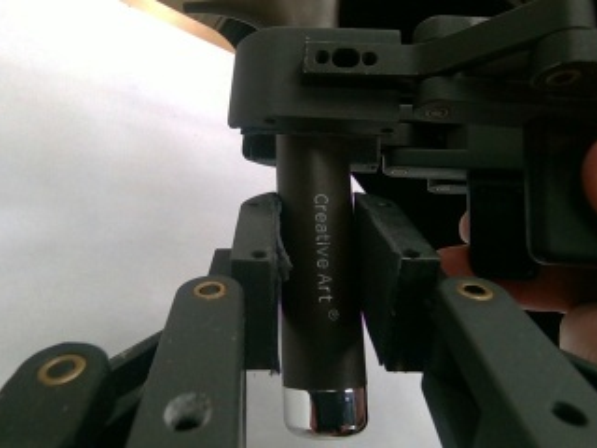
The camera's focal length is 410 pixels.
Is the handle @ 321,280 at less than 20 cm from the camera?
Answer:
Yes.
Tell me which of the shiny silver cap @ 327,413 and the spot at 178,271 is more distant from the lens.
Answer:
The spot at 178,271 is farther.
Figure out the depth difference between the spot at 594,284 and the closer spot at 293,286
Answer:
Close to 3.7 cm.
